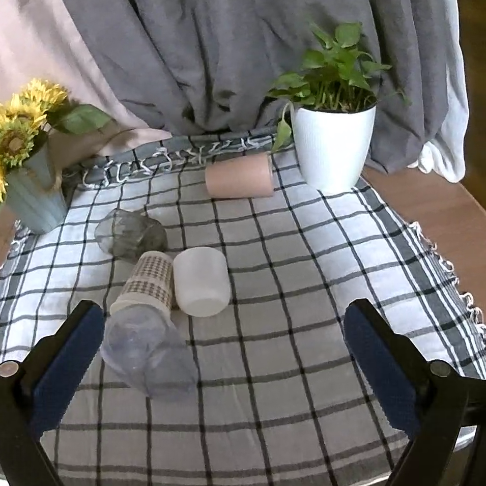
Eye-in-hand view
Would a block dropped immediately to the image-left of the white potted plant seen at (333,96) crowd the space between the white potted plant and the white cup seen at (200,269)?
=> yes
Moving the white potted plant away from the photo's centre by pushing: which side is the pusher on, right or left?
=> left
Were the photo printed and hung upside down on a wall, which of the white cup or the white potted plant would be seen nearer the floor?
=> the white potted plant
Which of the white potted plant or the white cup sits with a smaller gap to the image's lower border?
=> the white cup
